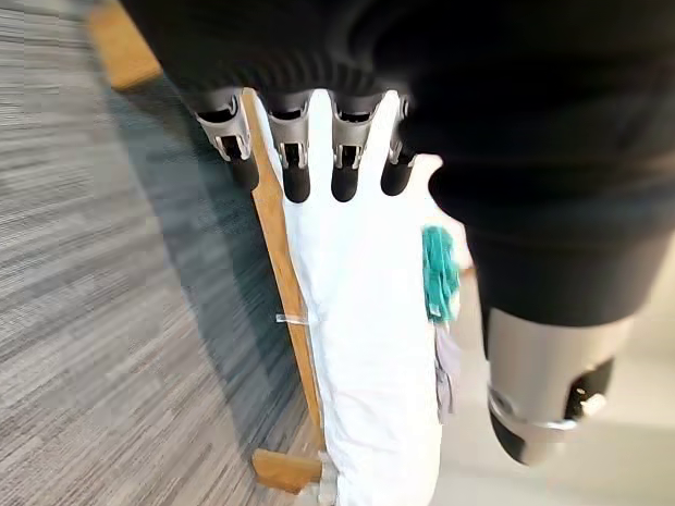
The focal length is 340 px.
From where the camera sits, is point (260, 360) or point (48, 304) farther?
point (260, 360)

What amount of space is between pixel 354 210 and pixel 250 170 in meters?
0.446

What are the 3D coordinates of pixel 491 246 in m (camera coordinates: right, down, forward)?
(0.034, -0.001, 0.075)

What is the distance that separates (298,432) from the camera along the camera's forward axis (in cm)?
141.4

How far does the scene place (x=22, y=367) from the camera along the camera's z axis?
0.560 metres

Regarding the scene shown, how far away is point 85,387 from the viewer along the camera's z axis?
2.132ft

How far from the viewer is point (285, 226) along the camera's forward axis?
0.660 meters

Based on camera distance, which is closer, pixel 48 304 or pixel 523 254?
pixel 523 254

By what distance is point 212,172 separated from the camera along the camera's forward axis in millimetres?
999

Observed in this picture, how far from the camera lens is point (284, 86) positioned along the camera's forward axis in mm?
80

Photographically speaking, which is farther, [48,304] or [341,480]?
[341,480]

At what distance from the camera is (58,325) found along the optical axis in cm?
61.6

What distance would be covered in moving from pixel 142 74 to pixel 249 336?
767mm

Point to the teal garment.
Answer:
(438,275)

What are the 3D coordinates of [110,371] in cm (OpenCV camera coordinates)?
(-46.4, 24.3, 69.7)

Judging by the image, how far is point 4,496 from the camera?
519 mm

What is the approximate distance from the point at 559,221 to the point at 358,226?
543mm

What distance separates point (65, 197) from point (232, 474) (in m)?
0.883
